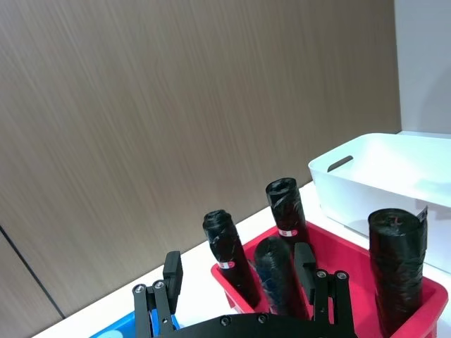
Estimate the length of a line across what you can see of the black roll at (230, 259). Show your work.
Real size ≈ 3.8 cm
Edge pixels: (218, 264), (244, 255)
Apparent size = √((244 - 218)² + (264 - 255)²) = 28 px
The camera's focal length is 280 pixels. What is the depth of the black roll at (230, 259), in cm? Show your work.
Depth = focal length × real size / apparent size = 280 × 3.8 / 28 = 38.0 cm
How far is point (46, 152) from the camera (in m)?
0.453
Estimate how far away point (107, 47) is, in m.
0.463
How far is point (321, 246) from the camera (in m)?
0.434
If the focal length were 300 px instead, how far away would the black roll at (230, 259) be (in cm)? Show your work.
Depth = focal length × real size / apparent size = 300 × 3.8 / 28 = 40.7 cm
